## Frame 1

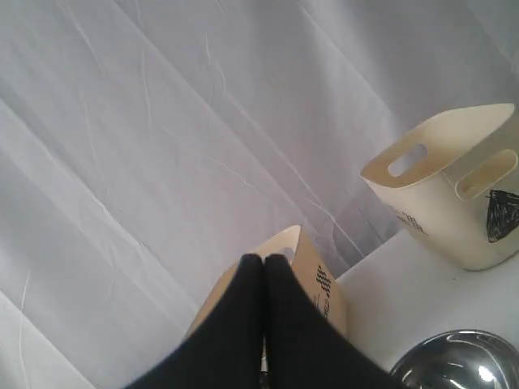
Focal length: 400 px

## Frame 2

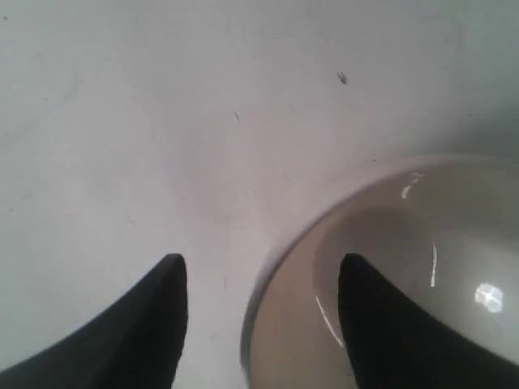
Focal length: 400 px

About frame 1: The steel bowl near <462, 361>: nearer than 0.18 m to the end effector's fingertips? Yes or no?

no

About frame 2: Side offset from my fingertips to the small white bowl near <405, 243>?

It comes to 0.057 m right.

